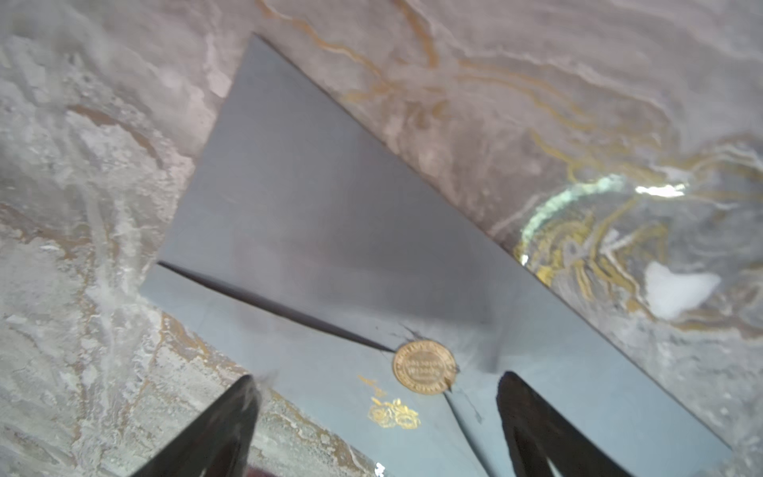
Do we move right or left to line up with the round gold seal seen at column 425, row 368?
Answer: right
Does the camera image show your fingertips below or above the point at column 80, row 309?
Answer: Below.
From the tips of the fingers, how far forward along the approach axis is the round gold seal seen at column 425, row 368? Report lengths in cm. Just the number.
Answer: 1.3
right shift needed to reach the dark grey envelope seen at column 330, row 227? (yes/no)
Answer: No.
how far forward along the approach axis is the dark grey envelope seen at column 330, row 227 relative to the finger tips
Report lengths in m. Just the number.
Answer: 0.026
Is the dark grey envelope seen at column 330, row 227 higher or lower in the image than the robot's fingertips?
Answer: Higher.
